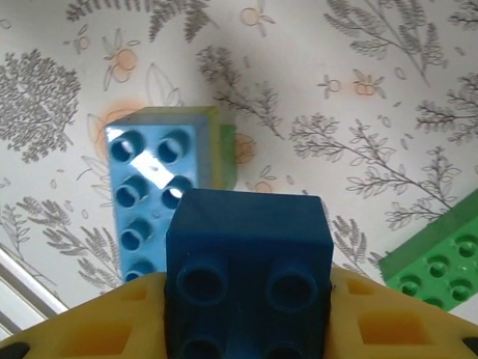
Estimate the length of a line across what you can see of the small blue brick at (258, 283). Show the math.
True span ~ 3.2 cm
Endpoints: (167, 278), (330, 288)
Span in pixels = sqrt((330 - 167)**2 + (288 - 278)**2) = 163 px
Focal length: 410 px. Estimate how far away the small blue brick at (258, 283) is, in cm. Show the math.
Depth = focal length * true span / span in pixels = 410 * 3.2 / 163 = 8.0 cm
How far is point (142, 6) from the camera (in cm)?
20.0
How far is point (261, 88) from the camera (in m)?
0.201
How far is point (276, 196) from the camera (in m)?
0.091
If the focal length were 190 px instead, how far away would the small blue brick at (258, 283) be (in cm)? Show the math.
Depth = focal length * true span / span in pixels = 190 * 3.2 / 163 = 3.7 cm
